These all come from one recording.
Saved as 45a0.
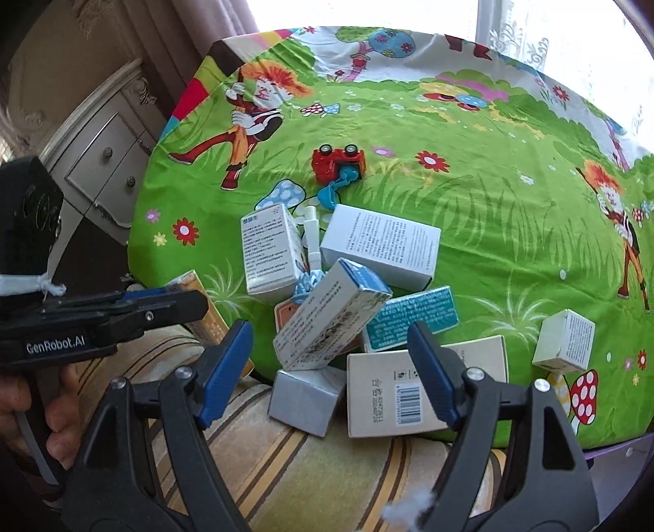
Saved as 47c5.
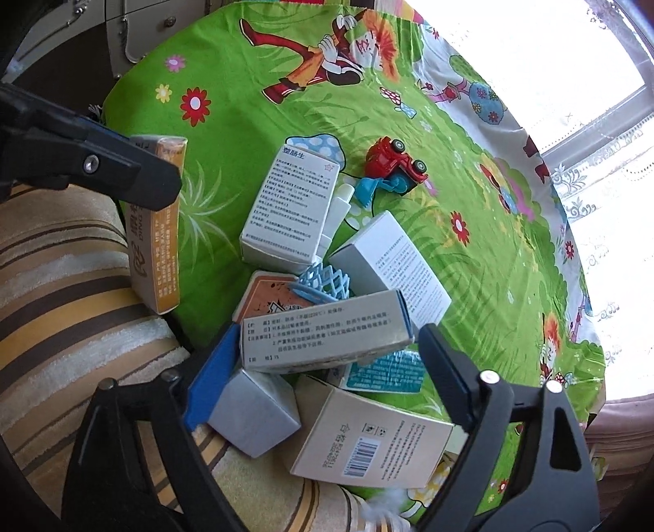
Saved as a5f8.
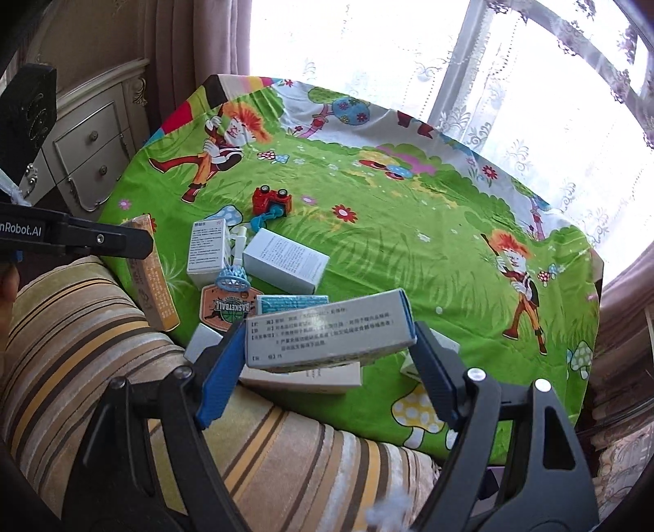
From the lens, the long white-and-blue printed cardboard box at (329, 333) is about 10 cm away.
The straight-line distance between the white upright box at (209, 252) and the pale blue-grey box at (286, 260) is 8 cm.
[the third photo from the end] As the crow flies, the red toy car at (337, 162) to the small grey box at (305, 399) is 20 cm.
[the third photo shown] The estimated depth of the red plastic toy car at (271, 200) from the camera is 32 cm.
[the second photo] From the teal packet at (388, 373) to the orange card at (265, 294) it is 8 cm.
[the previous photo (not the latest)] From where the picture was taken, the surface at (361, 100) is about 26 cm away.
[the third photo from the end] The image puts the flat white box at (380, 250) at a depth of 17 cm.
